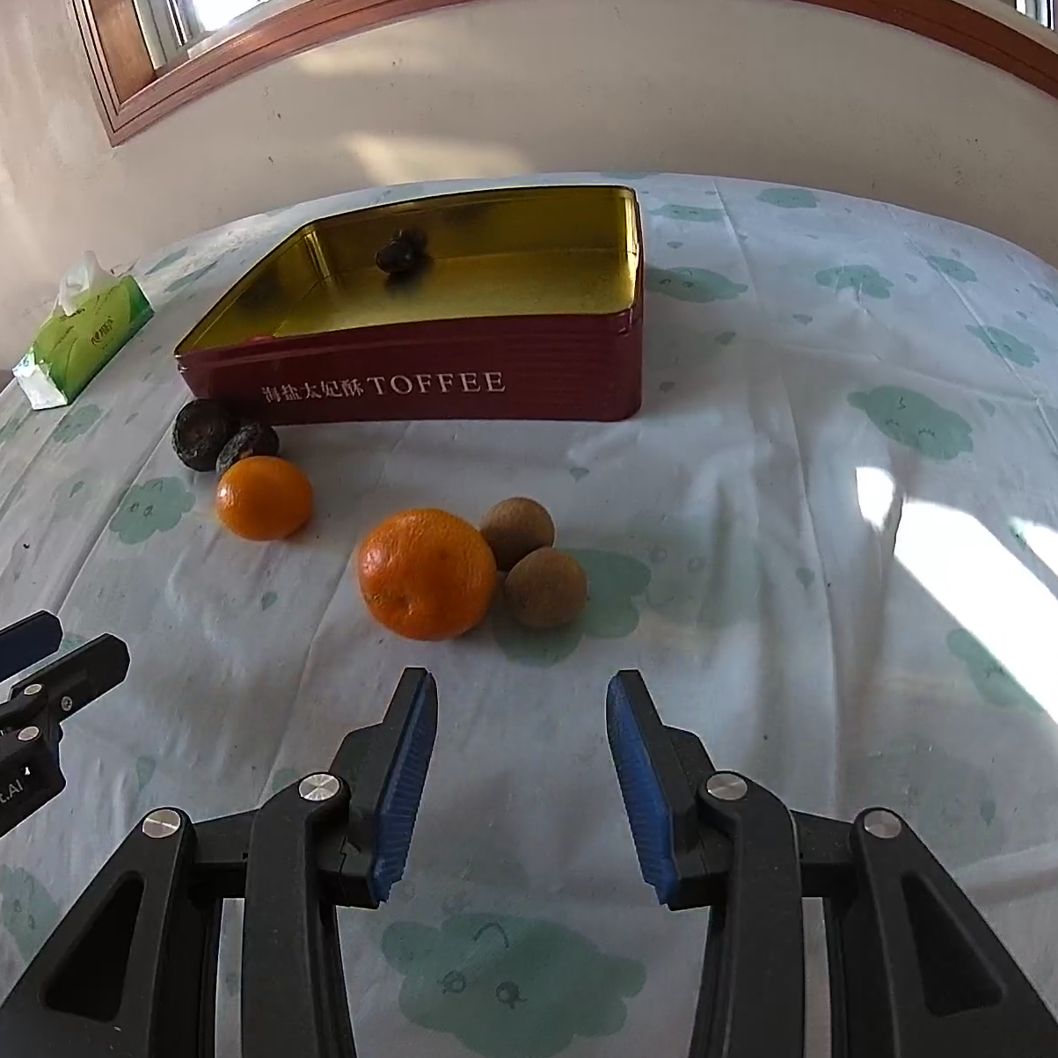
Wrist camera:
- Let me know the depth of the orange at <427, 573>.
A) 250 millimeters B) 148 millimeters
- B) 148 millimeters
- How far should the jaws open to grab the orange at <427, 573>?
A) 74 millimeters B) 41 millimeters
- B) 41 millimeters
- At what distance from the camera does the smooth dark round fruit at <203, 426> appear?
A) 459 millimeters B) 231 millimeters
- B) 231 millimeters
